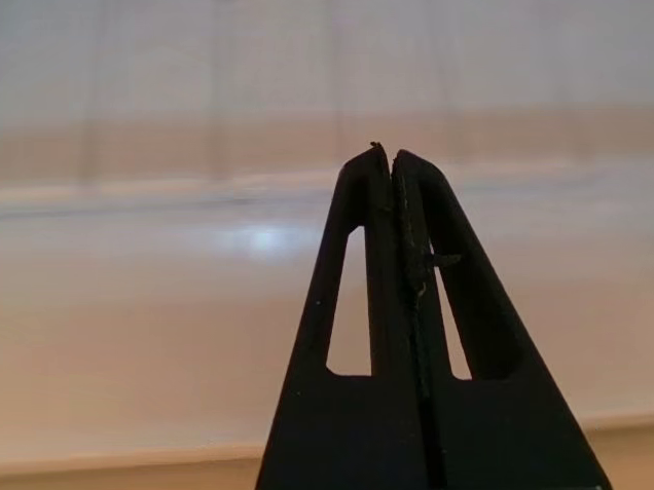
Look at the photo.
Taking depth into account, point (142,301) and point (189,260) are 15 mm apart.
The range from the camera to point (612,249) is 176 mm.
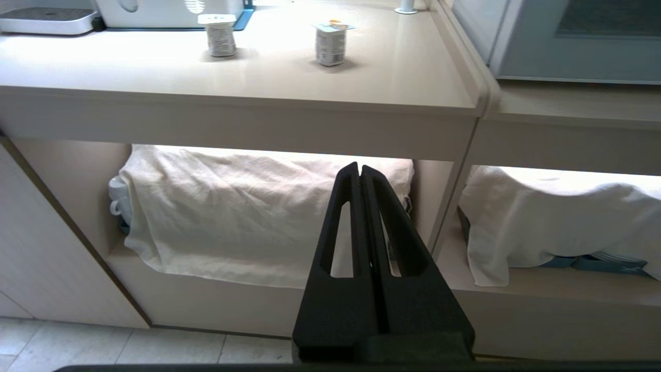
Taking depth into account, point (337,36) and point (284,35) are 199 mm apart.
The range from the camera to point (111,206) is 833 mm.
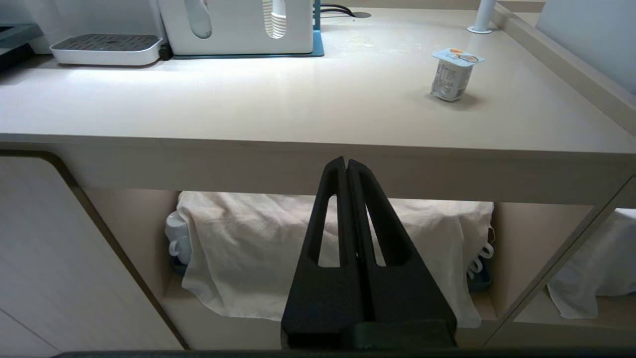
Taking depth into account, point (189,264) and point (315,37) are 603 mm apart.
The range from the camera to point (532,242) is 643 mm.
